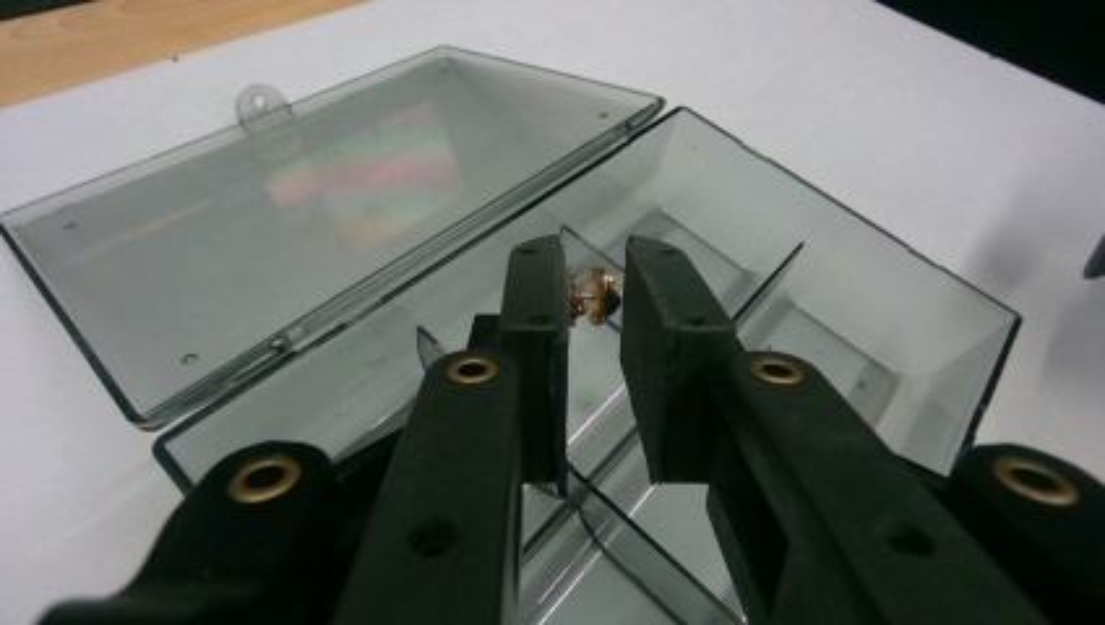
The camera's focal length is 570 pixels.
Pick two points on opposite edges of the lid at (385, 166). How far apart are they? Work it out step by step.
Actual span: about 21.9 cm
Endpoints: (72, 330), (559, 76)
Apparent span = sqrt((559 - 72)^2 + (330 - 76)^2) = 549 px
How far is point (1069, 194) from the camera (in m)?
0.286
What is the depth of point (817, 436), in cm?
6.4
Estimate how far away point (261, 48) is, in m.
0.254
